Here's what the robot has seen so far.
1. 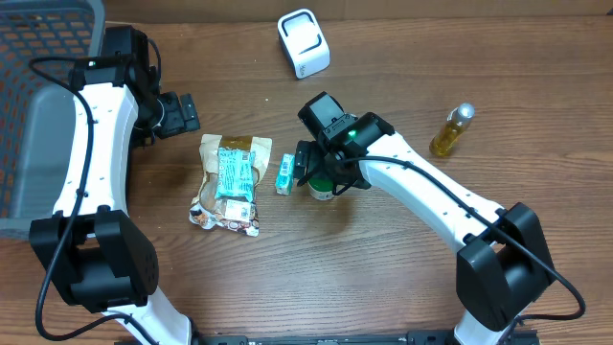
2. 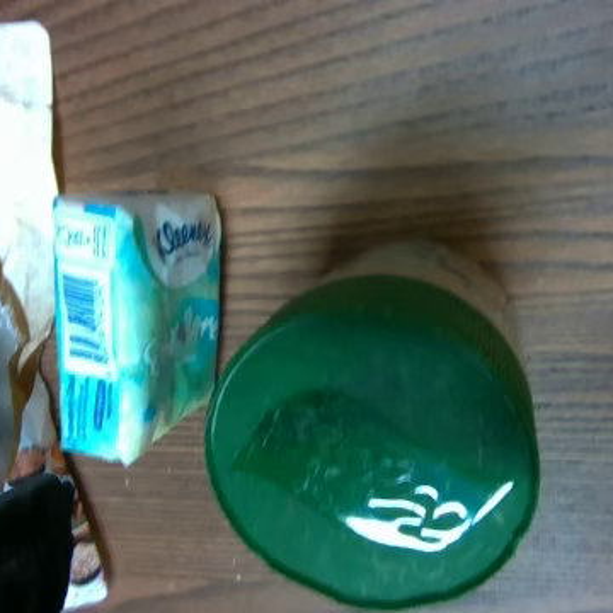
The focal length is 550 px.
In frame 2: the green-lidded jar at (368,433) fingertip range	14 mm
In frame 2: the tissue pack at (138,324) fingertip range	85 mm
